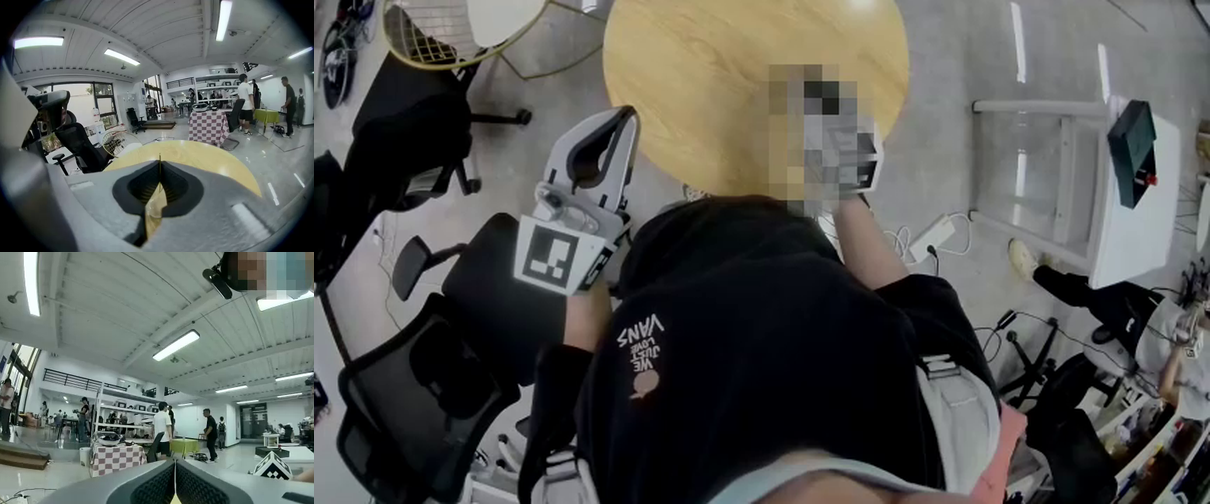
> Compute the depth of point (186, 373) in camera coordinates. Use feet. No need to be exact.
14 ft.
> How much extra distance from the camera does point (126, 393) have compared with point (254, 321), in feet? No need to be exact.
4 ft.
> Is point (227, 304) nearer the camera than point (197, 445) is?
Yes.
